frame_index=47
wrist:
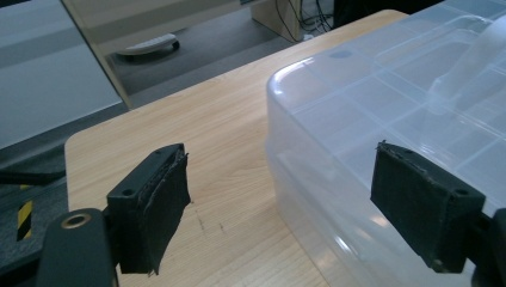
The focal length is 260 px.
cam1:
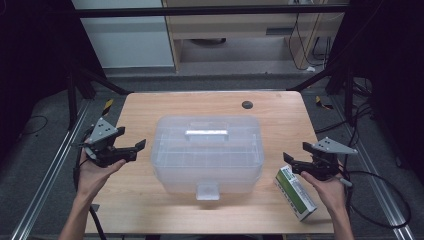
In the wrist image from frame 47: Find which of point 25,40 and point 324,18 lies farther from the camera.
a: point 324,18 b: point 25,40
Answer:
a
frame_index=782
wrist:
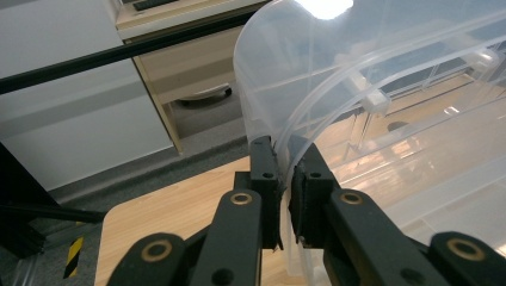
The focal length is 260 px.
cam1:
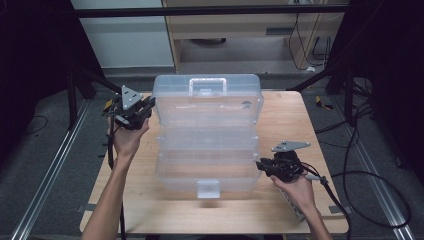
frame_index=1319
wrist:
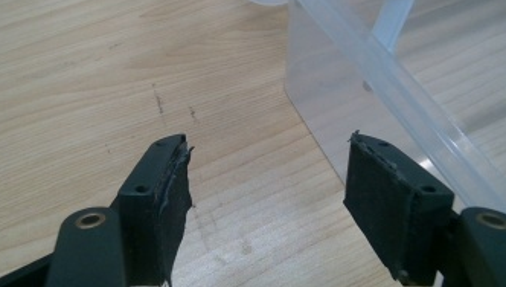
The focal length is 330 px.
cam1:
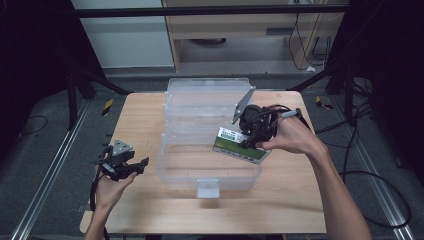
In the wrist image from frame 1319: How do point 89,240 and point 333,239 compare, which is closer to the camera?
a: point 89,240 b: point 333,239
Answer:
a
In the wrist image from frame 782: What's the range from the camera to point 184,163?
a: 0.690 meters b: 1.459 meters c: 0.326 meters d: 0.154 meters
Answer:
b
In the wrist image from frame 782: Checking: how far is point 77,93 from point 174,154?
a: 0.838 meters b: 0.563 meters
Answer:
b
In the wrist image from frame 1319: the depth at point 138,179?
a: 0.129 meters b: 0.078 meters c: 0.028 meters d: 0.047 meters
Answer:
b
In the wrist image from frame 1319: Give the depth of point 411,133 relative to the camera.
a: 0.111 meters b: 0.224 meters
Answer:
a
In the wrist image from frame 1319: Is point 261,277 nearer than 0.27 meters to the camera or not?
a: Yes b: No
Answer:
a
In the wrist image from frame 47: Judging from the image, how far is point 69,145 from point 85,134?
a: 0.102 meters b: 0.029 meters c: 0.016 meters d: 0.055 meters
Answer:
b
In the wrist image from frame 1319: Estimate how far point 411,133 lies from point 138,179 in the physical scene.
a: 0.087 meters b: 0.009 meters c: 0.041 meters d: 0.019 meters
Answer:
a
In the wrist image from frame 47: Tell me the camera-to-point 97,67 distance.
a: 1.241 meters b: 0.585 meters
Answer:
a
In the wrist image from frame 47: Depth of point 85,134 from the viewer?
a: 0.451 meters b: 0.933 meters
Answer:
a
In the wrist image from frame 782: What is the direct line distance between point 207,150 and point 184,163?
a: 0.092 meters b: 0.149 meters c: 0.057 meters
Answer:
b
